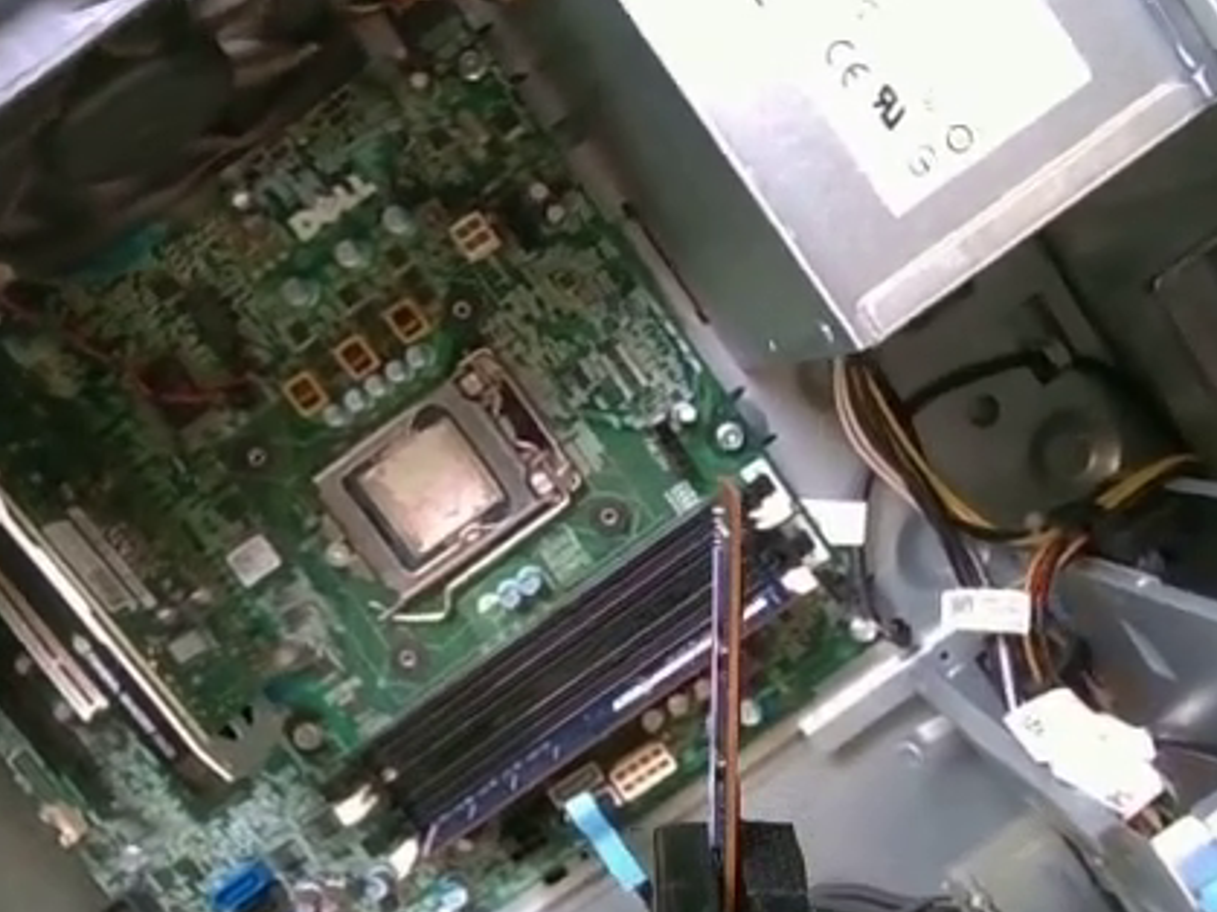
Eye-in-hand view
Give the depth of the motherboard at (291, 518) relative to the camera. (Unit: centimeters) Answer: 34.4cm
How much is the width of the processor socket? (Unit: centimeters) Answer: 6.7cm
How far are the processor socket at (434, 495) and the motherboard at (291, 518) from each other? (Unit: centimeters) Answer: 4.4cm
